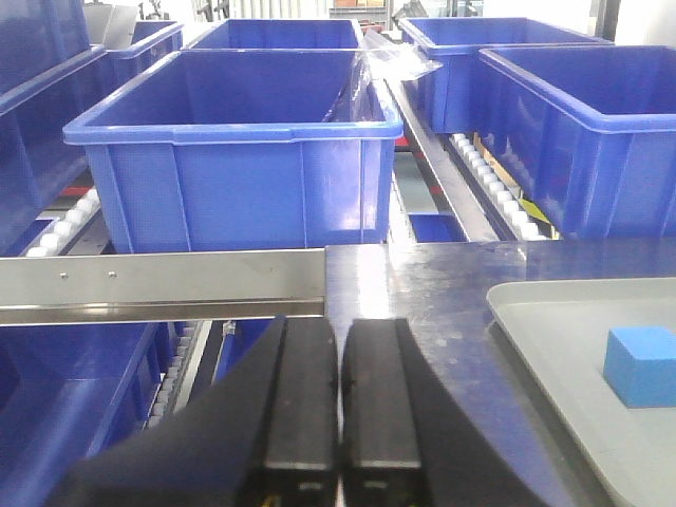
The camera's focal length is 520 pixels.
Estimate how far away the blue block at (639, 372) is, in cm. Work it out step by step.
Physical size ~ 4.8 cm
Opposite edges: (639, 327), (639, 407)
Size in pixels = 407 - 327 = 80 px
Distance from the camera = focal length * physical size / size in pixels = 520 * 4.8 / 80 = 31.2 cm
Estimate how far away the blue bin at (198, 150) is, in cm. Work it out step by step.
Physical size ~ 32.0 cm
Opposite edges: (88, 153), (393, 146)
Size in pixels = sqrt((393 - 88)**2 + (153 - 146)**2) = 305 px
Distance from the camera = focal length * physical size / size in pixels = 520 * 32.0 / 305 = 54.6 cm
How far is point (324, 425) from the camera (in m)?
0.08
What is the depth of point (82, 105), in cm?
84.8
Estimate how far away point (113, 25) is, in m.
1.22
